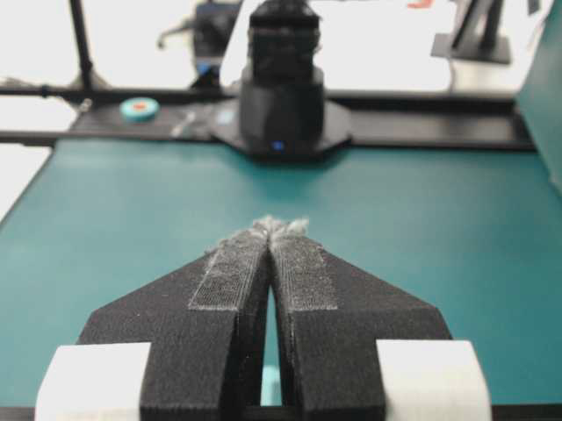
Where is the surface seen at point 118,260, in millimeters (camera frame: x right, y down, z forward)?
(-163, 43, 585)

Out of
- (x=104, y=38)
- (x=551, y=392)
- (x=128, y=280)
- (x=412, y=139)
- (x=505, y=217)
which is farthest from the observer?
(x=104, y=38)

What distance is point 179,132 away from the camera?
0.84 m

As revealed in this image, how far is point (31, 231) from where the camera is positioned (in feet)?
2.06

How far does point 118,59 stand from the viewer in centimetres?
113.5

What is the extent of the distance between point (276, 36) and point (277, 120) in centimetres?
11.5

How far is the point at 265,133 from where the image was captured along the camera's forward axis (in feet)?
2.60

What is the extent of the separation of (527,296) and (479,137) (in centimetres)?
37.5

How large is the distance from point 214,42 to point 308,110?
54.4 cm

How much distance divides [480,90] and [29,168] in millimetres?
770

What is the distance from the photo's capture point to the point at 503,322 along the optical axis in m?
0.52

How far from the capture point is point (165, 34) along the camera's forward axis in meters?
1.26

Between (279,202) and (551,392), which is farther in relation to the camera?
(279,202)

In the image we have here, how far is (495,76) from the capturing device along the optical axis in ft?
3.61

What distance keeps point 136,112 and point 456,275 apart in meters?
0.56

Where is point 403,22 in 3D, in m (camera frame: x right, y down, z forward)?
(0.311, -0.485, 1.409)

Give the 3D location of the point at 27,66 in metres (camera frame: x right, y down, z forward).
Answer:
(-0.477, -0.291, 1.088)

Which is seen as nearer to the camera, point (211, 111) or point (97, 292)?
point (97, 292)

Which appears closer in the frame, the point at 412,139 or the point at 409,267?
the point at 409,267

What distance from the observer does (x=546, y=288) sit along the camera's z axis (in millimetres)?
565

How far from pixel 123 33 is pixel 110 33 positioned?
1.12 inches

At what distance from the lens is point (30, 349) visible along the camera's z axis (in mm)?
478

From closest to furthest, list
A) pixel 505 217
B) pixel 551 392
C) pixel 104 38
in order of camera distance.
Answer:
pixel 551 392 < pixel 505 217 < pixel 104 38
